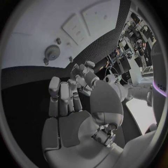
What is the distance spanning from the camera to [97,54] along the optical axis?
0.40 metres

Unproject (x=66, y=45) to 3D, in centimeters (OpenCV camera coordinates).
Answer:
(-6.6, -12.5, 16.2)

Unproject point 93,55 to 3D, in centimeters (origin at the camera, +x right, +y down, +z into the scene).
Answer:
(9.3, -20.0, 38.5)

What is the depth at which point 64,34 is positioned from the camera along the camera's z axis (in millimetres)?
113

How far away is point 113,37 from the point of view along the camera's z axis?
23.8 centimetres

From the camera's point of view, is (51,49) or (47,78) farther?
(47,78)

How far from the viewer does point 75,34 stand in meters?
0.13

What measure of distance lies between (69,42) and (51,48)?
0.07 meters

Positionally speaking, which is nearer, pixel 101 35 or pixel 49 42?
pixel 49 42

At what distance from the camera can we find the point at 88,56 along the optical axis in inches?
13.81

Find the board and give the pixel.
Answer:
(32,31)

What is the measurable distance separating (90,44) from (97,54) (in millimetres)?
182

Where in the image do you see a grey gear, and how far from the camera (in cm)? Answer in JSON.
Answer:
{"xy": [52, 52], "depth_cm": 13.1}

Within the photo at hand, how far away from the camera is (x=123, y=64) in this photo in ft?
2.86

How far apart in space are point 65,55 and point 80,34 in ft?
0.35

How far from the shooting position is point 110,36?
0.22 meters

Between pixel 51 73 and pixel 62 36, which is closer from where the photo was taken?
pixel 62 36

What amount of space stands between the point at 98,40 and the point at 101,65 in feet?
4.05

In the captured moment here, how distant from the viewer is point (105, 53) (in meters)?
0.47
